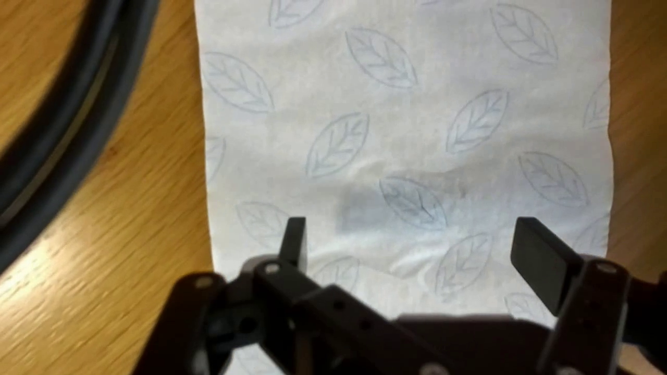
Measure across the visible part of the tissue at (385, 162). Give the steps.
Actual span ≈ 19.8 cm
Endpoints: (206, 162), (612, 162)
Apparent span = 612 − 206 = 406 px
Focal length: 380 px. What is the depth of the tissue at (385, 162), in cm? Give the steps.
Depth = focal length × actual span / apparent span = 380 × 19.8 / 406 = 18.5 cm
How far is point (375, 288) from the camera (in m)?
0.192
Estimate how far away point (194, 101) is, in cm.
17.9
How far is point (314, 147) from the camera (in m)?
0.184
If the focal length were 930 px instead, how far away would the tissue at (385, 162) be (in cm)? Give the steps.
Depth = focal length × actual span / apparent span = 930 × 19.8 / 406 = 45.4 cm
